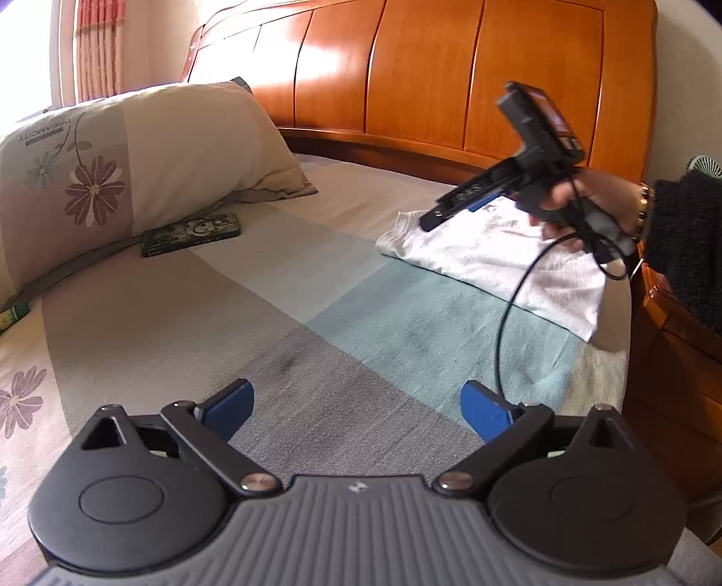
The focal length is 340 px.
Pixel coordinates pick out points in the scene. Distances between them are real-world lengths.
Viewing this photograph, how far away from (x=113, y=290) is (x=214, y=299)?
6.51 inches

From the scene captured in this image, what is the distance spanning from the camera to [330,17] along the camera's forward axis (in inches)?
26.37

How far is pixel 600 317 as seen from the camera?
31.5cm

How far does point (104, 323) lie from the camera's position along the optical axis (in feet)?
1.00

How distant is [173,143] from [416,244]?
417 millimetres

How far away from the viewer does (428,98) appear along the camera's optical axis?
2.008 ft

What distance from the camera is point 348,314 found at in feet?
1.06

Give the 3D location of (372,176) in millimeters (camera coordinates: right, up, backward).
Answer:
(32, 268, -673)

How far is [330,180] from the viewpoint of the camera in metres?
0.66

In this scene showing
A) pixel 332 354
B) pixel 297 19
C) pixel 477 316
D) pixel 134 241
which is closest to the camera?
pixel 332 354

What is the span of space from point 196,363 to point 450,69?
2.281ft

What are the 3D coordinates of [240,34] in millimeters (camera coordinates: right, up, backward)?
(-439, 1010, -897)

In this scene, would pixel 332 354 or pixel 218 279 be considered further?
pixel 218 279

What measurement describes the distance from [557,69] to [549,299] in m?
0.48

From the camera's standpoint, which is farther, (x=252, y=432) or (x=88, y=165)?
(x=88, y=165)

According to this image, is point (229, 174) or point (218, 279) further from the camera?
point (229, 174)

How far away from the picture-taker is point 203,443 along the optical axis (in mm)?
72

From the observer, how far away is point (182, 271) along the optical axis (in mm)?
390

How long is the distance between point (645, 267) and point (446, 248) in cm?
36.4

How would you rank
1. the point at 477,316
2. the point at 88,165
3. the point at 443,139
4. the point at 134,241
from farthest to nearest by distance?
1. the point at 443,139
2. the point at 134,241
3. the point at 88,165
4. the point at 477,316

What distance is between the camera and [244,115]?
1.726 ft

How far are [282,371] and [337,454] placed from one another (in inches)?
3.46

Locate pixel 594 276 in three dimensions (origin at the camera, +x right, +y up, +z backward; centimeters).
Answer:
(30.3, 3.6, -35.0)
